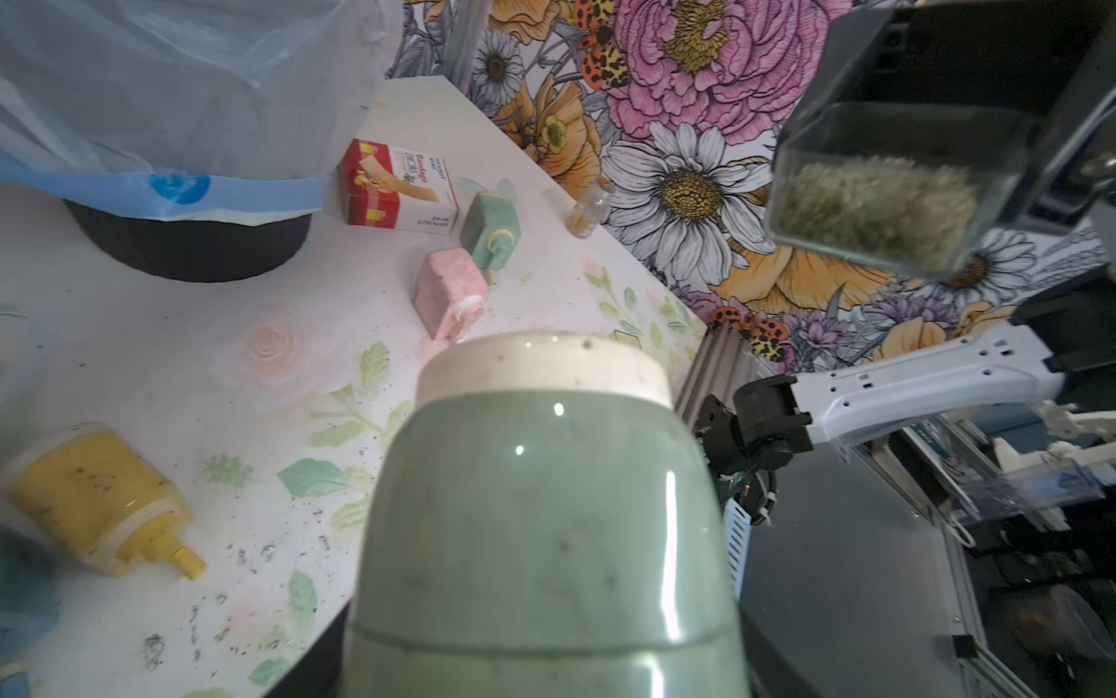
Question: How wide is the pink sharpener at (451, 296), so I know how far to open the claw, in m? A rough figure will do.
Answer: 0.09 m

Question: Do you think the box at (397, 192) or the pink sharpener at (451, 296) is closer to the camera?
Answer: the pink sharpener

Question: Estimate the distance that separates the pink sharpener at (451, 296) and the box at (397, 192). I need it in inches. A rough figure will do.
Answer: 7 in

